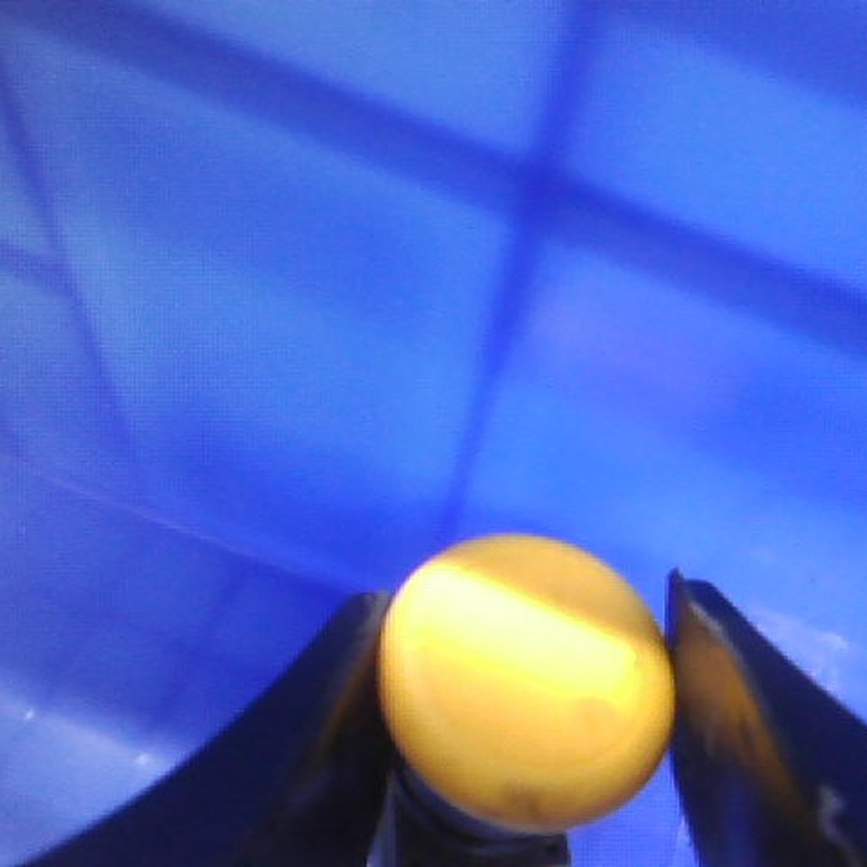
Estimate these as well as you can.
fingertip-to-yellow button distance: 27 mm
